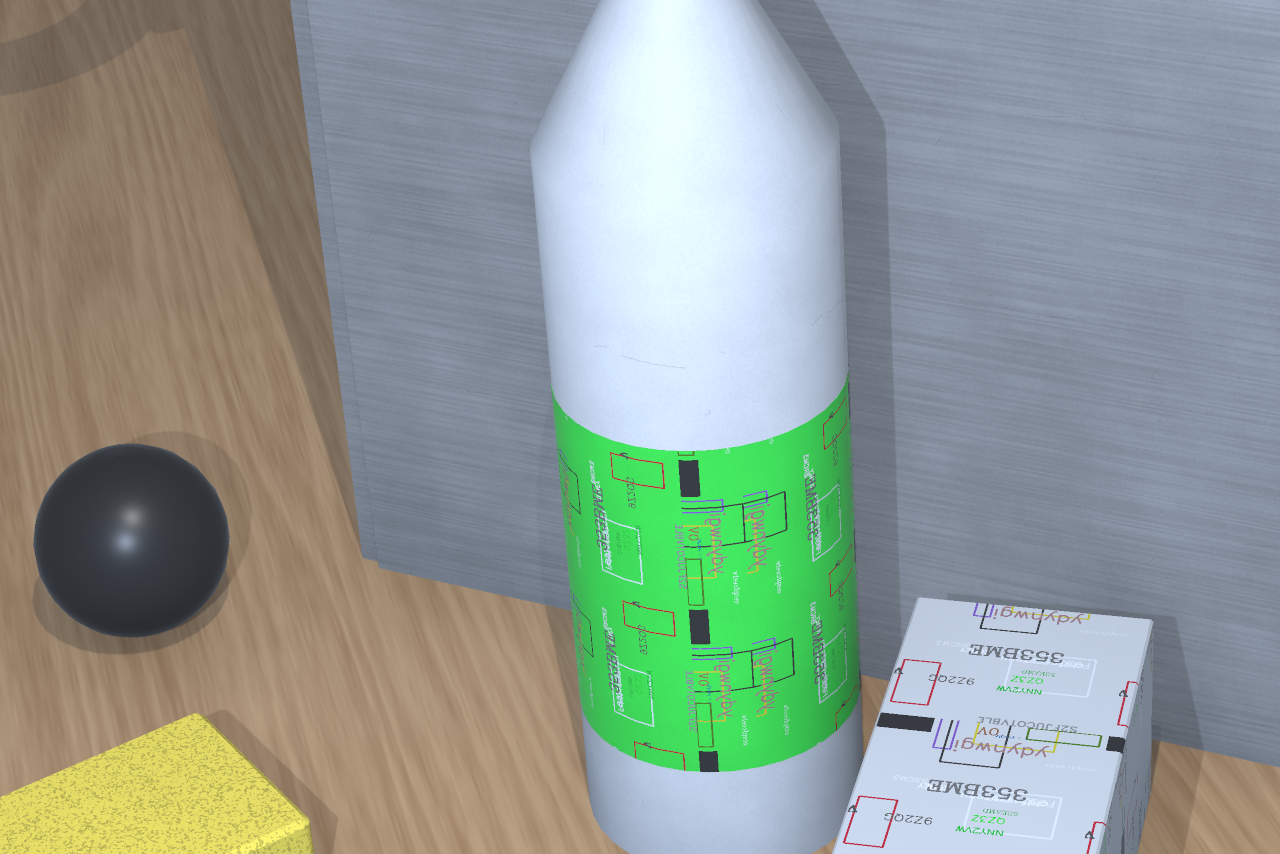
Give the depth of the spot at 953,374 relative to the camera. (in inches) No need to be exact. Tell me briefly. About 42 inches.
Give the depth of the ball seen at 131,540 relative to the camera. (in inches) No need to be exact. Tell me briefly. About 45 inches.
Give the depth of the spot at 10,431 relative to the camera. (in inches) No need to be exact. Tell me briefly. About 52 inches.
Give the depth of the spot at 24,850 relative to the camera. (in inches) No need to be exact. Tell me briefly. About 40 inches.
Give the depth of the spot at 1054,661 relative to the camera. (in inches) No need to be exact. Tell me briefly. About 40 inches.
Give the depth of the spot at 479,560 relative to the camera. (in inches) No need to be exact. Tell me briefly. About 47 inches.
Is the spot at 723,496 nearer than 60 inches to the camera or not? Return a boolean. True
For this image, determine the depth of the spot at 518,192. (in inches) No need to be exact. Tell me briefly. Roughly 43 inches.
